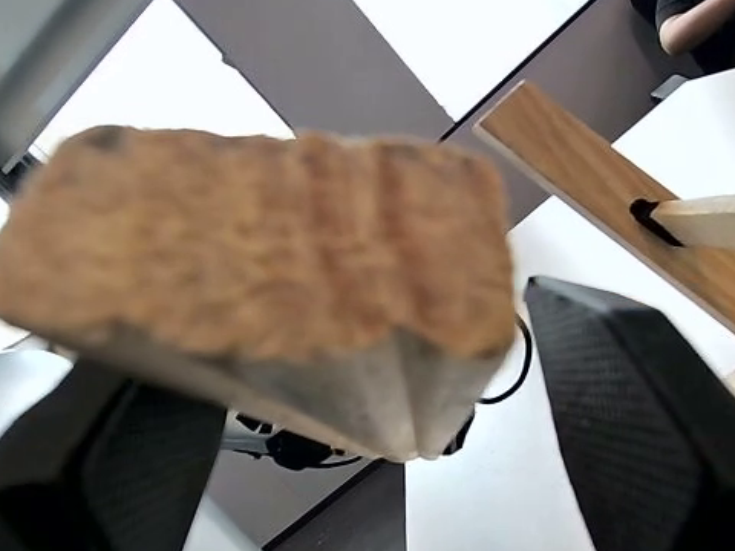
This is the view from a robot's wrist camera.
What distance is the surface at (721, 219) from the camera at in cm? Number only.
19.6
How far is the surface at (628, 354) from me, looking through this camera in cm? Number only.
6.3
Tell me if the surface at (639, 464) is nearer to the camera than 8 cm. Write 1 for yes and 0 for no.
1
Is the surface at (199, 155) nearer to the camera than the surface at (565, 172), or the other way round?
surface at (199, 155)
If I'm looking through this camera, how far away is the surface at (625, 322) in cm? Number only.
6.6
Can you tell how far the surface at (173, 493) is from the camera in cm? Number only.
7.0
